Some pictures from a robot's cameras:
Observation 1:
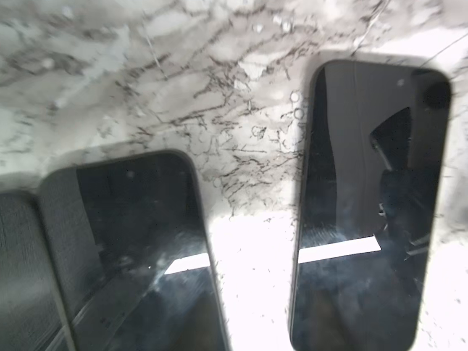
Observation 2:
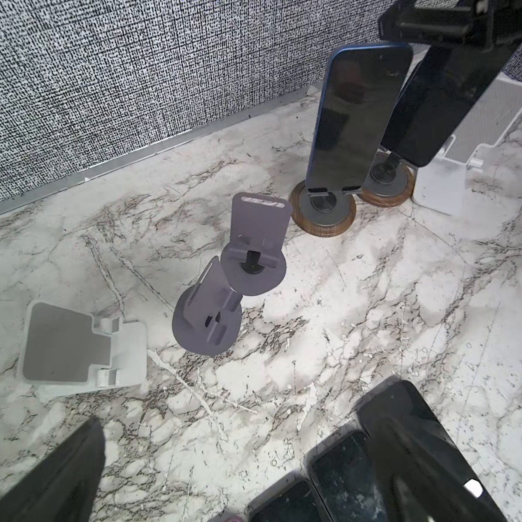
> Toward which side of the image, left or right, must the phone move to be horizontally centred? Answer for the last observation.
left
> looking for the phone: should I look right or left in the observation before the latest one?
right
